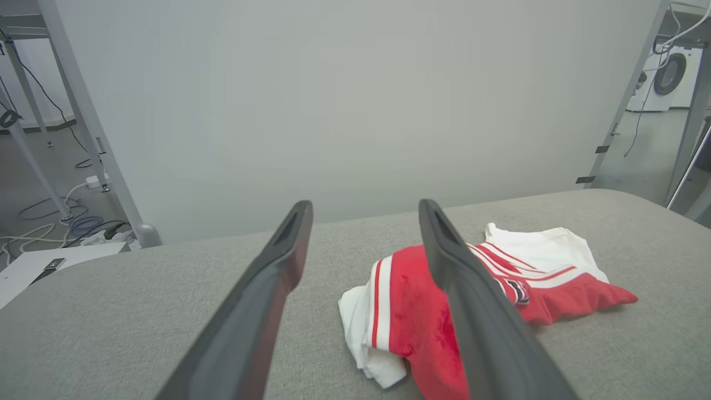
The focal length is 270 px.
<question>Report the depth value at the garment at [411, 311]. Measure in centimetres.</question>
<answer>About 20.9 cm.</answer>
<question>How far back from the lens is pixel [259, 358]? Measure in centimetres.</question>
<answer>Approximately 6.1 cm.</answer>
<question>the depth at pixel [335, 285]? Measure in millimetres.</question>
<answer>312 mm, roughly.</answer>
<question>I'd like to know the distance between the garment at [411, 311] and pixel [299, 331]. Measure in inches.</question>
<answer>4.7 in or so.</answer>
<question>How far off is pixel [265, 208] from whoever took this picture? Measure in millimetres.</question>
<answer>The camera is 660 mm from pixel [265, 208].</answer>
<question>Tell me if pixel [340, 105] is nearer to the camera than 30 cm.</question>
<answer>no</answer>
